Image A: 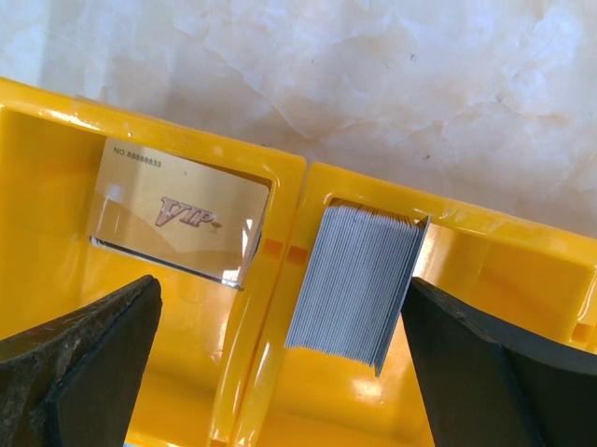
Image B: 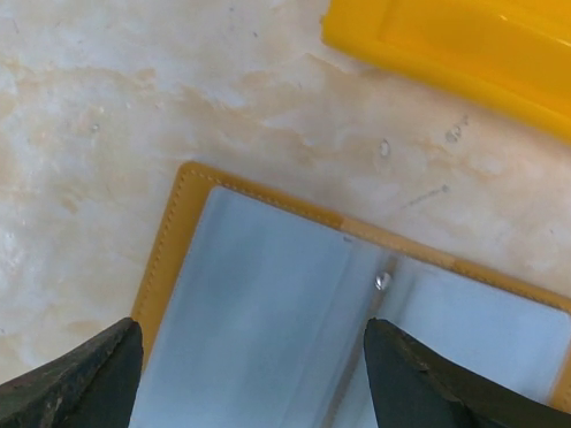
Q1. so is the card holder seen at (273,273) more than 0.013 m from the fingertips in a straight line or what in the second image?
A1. yes

